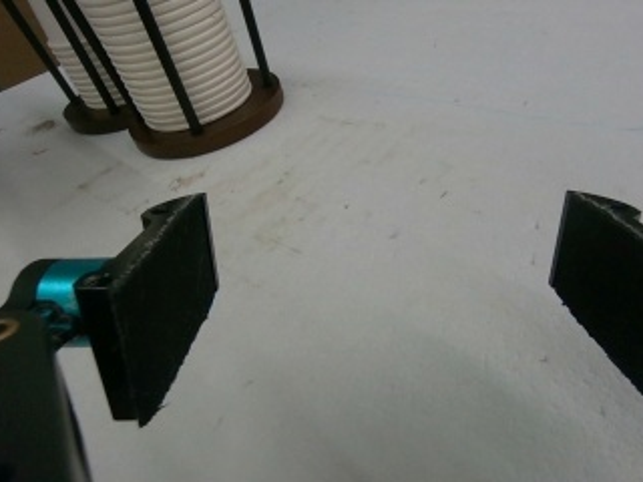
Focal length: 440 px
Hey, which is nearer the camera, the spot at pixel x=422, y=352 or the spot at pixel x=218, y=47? The spot at pixel x=422, y=352.
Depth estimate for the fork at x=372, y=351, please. I don't see the fork anywhere in the frame.
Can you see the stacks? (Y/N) Y.
